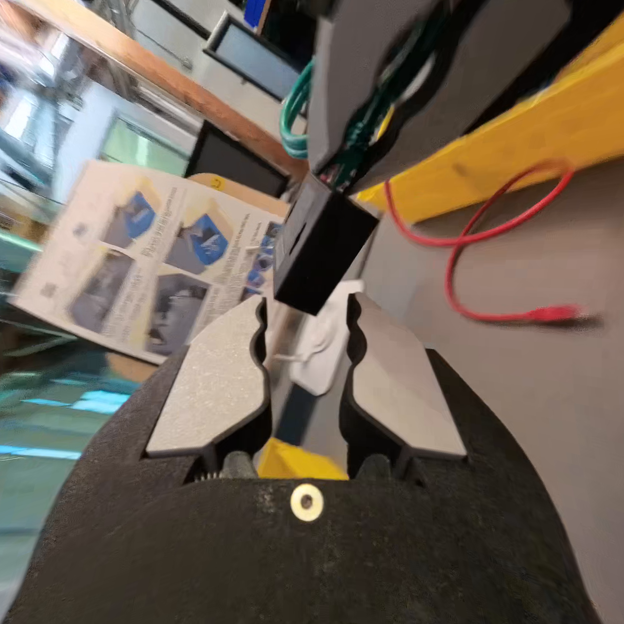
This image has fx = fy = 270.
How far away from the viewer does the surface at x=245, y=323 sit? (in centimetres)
10.3 cm from the camera.
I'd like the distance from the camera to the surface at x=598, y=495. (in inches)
It's roughly 7.2 in from the lens.
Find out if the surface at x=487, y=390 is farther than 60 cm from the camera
No
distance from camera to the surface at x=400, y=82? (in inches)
That's 4.6 in.
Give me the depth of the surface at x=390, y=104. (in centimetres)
12.5 cm, roughly.
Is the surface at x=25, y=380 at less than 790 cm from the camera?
Yes
